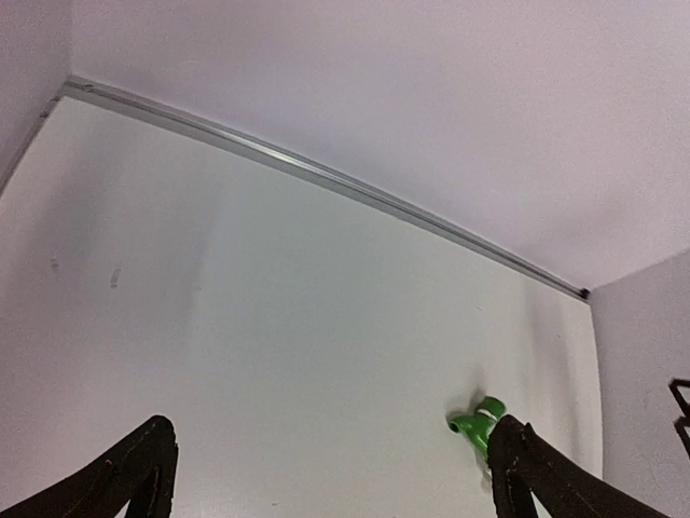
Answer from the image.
(1) Depth of point column 123, row 43 from the viewer (centimeters)?
Solution: 33.1cm.
(2) What's the range from the camera to point column 37, row 373 (centimeters)?
Solution: 23.3cm.
(3) Is point column 418, row 309 nearer the camera than point column 195, row 441 is? Write 1 for yes and 0 for no.
Solution: 0
(4) For this image, determine the depth of point column 497, row 50. (Unit: centimeters)
Solution: 32.4cm.
(5) Tell me the distance from the camera to point column 610, row 65. (Unit: centimeters)
Solution: 30.0cm.
(6) What's the camera's distance to point column 470, row 318 (centimeters)?
Solution: 51.6cm.
